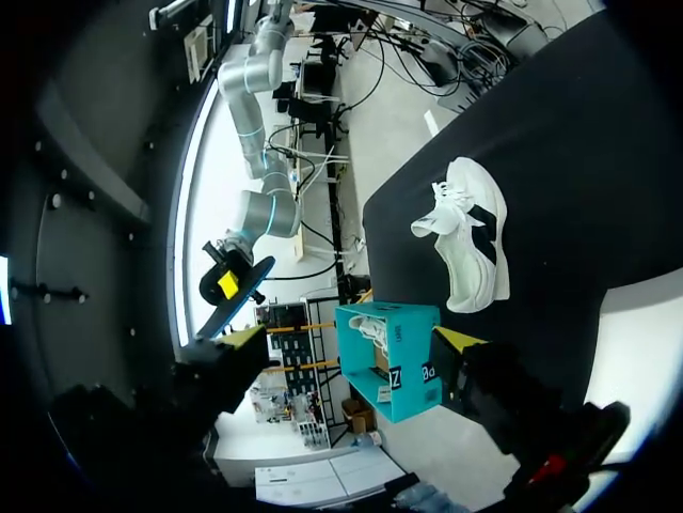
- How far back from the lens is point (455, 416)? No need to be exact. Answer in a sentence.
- From the lens, point (455, 416) is about 125 cm away.
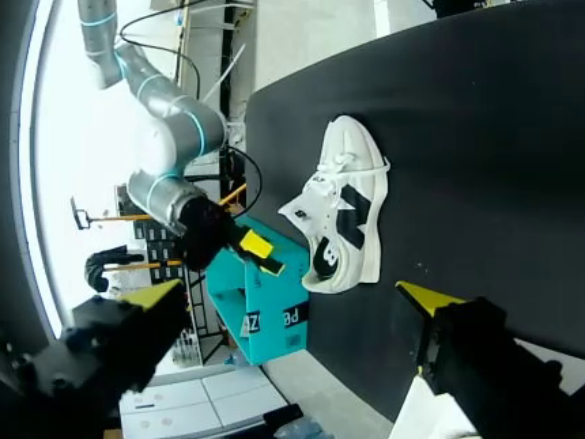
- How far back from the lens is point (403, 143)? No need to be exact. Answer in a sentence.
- From the lens, point (403, 143) is about 39 cm away.
